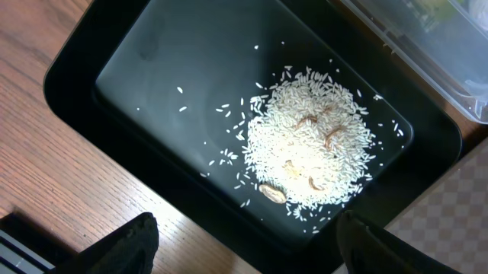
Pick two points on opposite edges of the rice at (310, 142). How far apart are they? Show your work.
Physical span ~ 11.6 cm
Edges: (268, 101), (357, 189)
Apparent span = sqrt((357 - 268)**2 + (189 - 101)**2) = 125 px
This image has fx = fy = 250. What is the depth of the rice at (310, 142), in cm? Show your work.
Distance = focal length * physical span / apparent span = 250 * 11.6 / 125 = 23.2 cm
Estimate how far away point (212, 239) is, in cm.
24.9
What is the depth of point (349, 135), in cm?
21.4
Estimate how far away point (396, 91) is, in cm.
20.1
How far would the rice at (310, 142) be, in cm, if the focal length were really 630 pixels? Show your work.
Distance = focal length * physical span / apparent span = 630 * 11.6 / 125 = 58.5 cm
